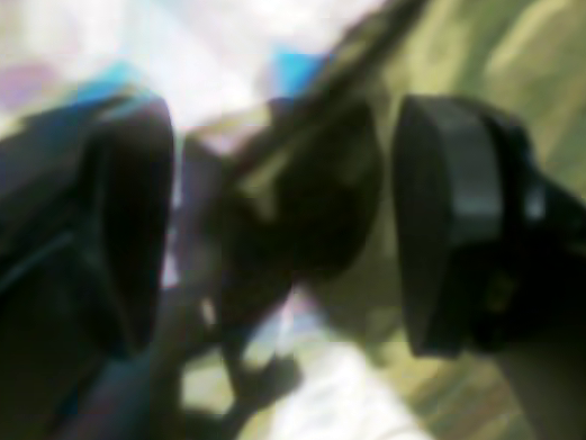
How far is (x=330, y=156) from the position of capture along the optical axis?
0.461 feet

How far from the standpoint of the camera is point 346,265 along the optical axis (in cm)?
14.6

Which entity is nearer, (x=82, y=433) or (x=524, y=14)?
(x=82, y=433)

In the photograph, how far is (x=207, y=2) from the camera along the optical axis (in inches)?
4.76

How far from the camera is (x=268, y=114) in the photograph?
13.1 centimetres

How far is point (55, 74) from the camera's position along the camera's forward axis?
0.106m

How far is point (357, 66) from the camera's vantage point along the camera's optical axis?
143 mm

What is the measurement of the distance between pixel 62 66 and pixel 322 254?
6.9cm

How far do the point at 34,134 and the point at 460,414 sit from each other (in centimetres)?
13.3

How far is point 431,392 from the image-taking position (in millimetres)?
166

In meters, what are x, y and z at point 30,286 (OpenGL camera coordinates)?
(-0.032, -0.008, -0.077)

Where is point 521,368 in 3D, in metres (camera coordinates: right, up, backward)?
(0.033, -0.021, -0.089)

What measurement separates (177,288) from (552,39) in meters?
0.137

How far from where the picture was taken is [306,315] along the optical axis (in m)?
0.142

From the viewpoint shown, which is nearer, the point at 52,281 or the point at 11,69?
the point at 52,281

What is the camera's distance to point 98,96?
0.363 feet

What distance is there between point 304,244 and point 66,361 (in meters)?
0.061

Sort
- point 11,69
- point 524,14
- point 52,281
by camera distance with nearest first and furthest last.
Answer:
point 52,281
point 11,69
point 524,14

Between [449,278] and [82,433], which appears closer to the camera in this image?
[449,278]

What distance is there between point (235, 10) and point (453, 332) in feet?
0.252

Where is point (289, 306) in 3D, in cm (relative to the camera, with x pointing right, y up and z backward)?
(-0.1, -1.9, -13.9)

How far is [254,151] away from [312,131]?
0.016 meters

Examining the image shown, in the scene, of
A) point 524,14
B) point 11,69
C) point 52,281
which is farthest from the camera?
point 524,14
